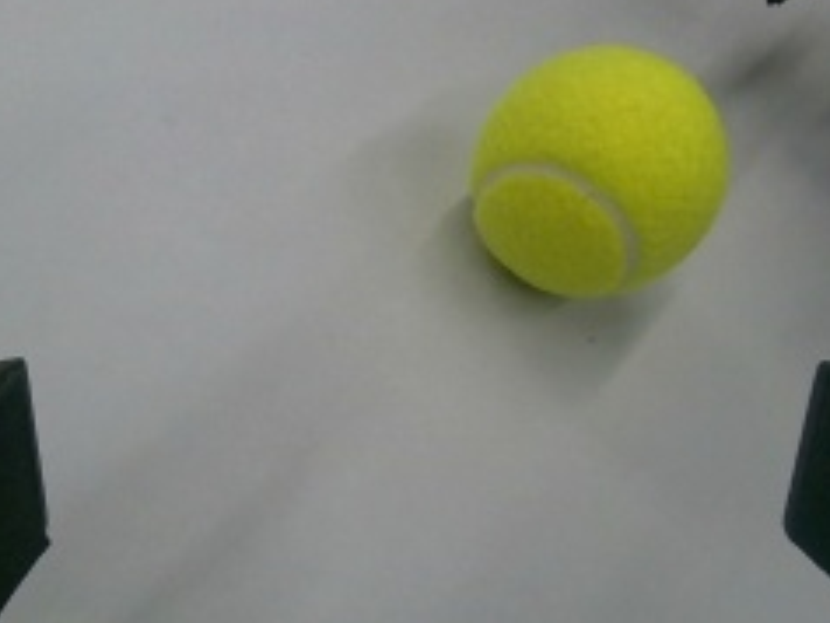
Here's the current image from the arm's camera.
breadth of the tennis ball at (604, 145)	6 centimeters
